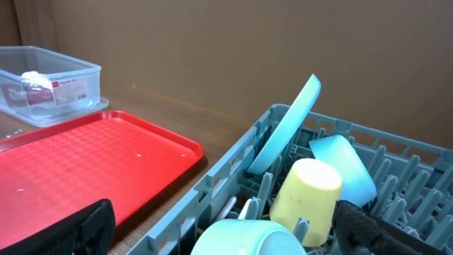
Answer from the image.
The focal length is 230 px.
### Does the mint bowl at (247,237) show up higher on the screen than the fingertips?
No

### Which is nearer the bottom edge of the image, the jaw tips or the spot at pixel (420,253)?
The spot at pixel (420,253)

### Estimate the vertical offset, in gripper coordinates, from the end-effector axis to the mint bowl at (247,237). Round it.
Down 7 centimetres

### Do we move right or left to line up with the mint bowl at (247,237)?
Right

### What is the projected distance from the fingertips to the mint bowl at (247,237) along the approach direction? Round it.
4 centimetres

